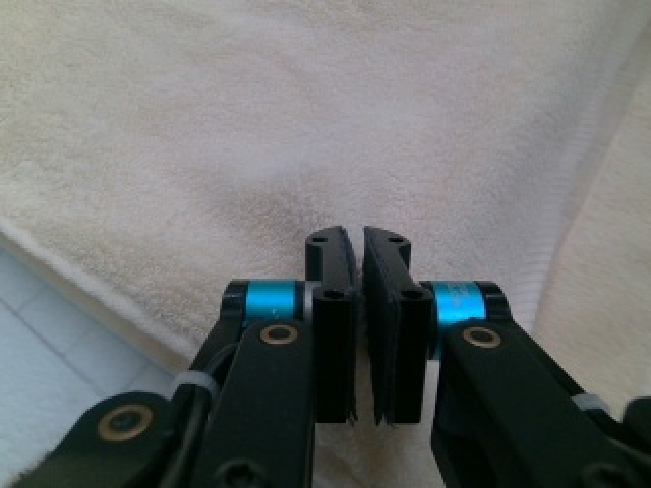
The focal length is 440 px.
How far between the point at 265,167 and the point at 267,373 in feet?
0.386

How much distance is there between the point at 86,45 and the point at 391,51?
140mm

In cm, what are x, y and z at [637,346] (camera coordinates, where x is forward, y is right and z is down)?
(15.5, 10.8, 3.5)

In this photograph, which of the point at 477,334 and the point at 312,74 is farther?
the point at 312,74

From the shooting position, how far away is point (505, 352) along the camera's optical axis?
0.068m

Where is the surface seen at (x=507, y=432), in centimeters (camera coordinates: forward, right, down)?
(5.3, 2.1, 2.2)

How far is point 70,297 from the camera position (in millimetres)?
145

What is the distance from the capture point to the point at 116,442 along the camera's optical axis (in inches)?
2.04

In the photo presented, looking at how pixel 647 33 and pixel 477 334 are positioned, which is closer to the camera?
pixel 477 334

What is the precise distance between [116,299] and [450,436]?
0.108 metres

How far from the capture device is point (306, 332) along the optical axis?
0.238ft

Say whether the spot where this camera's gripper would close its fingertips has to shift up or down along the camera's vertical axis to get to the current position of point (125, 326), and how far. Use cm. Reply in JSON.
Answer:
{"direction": "down", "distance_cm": 1.9}

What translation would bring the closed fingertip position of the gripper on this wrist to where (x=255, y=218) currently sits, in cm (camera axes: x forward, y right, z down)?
(4.6, -3.2, -1.7)

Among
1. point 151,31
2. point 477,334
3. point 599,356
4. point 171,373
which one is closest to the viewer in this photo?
point 477,334

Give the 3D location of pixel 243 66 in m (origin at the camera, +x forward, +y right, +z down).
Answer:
(0.196, -0.037, -0.080)

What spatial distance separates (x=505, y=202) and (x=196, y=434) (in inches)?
5.95

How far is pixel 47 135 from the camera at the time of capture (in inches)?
6.69

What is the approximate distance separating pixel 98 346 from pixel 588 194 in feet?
0.645

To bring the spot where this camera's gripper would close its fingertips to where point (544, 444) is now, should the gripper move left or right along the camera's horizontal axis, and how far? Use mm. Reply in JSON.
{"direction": "right", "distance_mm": 19}

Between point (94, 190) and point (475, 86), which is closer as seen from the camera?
point (94, 190)

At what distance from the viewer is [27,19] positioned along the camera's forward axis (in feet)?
0.648

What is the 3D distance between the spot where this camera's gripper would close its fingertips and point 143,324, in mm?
65

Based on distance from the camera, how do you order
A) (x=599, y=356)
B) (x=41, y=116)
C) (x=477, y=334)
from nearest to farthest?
(x=477, y=334) → (x=599, y=356) → (x=41, y=116)

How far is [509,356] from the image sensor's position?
2.62 inches

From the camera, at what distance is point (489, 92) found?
0.202m

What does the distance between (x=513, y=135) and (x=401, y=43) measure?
71mm

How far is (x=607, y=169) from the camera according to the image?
195 mm
